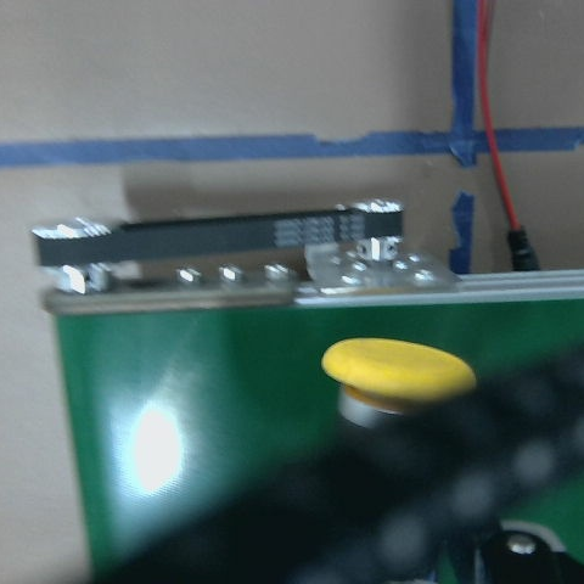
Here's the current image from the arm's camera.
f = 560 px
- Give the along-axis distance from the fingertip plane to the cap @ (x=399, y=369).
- 5 millimetres more.
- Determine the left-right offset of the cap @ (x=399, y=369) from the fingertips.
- 8 millimetres right.
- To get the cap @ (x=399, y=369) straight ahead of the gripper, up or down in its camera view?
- Go up to aim at the cap @ (x=399, y=369).
